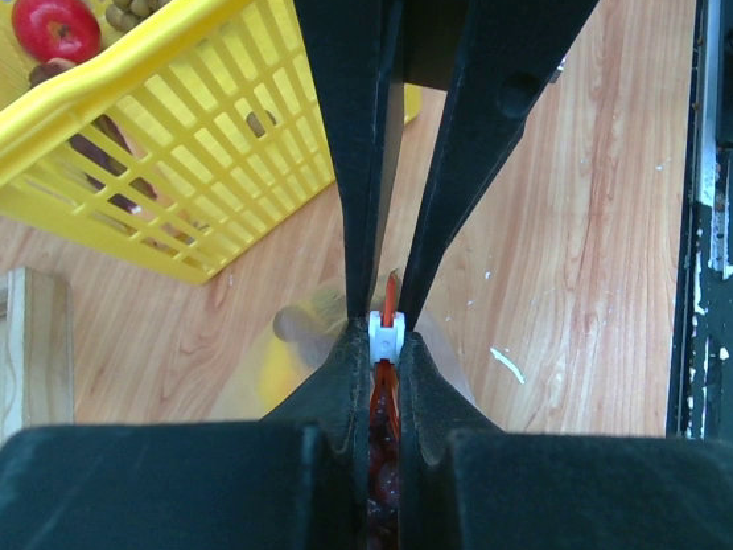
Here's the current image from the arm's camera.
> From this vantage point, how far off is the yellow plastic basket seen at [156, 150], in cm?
29.7 centimetres.
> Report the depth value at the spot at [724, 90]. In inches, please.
16.0 inches.
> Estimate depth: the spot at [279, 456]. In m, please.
0.033 metres.
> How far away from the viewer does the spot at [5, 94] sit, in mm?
413 millimetres.
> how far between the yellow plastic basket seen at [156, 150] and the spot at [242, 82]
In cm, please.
6.2 centimetres.
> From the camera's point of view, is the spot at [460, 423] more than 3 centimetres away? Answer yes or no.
Yes.
